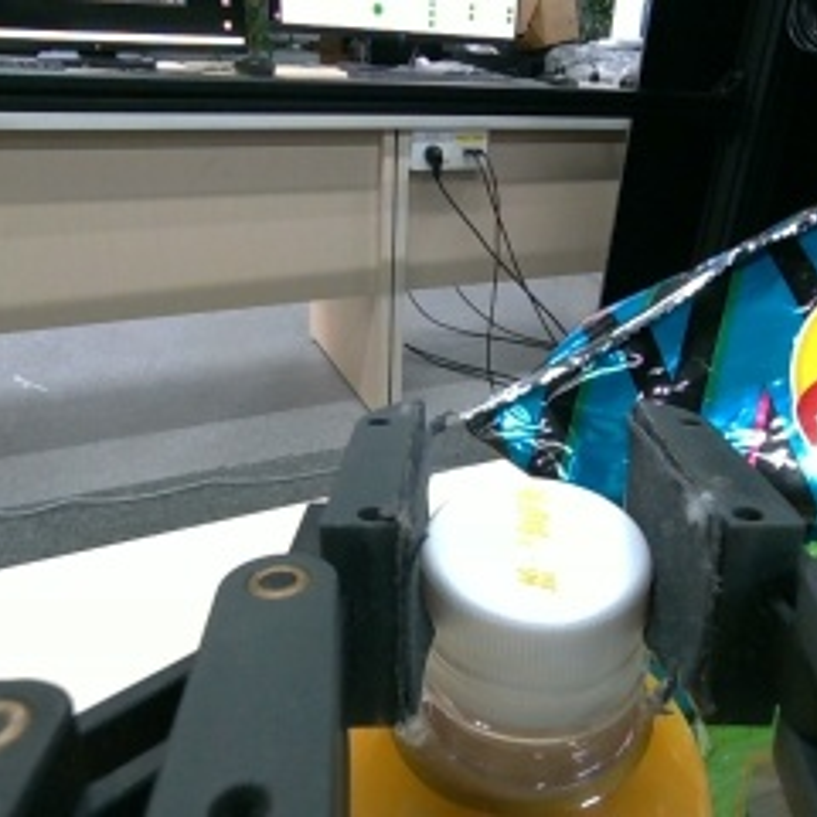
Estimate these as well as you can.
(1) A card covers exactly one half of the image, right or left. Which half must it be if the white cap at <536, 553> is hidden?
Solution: right
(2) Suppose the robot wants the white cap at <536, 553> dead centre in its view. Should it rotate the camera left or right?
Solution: right
